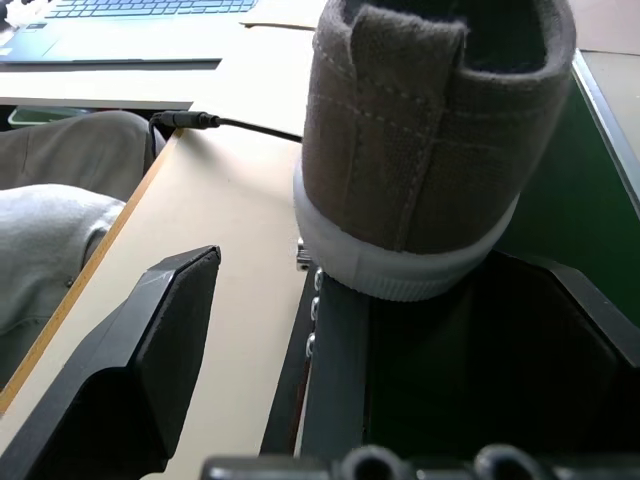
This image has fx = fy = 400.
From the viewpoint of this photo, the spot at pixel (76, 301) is 19 cm away.
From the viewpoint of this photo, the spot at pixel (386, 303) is 9 cm away.
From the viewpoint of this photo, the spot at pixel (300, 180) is 8 cm away.
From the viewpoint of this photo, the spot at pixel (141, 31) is 46 cm away.
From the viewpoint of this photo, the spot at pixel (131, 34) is 45 cm away.
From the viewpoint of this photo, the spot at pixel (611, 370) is 6 cm away.
